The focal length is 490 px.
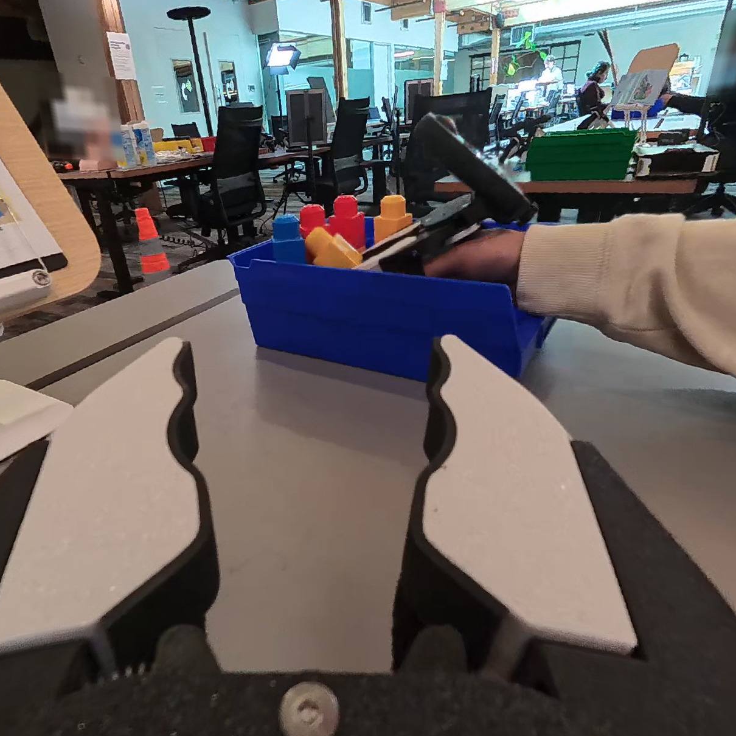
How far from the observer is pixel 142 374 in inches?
4.06

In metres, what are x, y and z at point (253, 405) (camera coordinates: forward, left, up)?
(0.425, 0.102, -0.033)

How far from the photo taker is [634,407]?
407 millimetres

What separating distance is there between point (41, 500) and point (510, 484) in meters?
0.07

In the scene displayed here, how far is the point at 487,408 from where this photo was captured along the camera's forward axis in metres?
0.10

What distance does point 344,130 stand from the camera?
3459 millimetres

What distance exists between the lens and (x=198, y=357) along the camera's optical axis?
0.52 metres

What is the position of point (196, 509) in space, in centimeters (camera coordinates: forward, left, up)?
(7.3, 2.7, -2.2)

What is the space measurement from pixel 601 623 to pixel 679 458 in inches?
13.23

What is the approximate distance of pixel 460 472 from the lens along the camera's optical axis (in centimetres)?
8.4

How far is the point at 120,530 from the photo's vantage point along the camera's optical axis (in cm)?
6.9

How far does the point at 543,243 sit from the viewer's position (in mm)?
444

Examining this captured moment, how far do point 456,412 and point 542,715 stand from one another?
5.5cm

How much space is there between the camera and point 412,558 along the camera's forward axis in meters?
0.07

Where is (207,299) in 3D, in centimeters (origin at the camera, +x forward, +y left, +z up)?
(69.4, 23.5, 9.9)
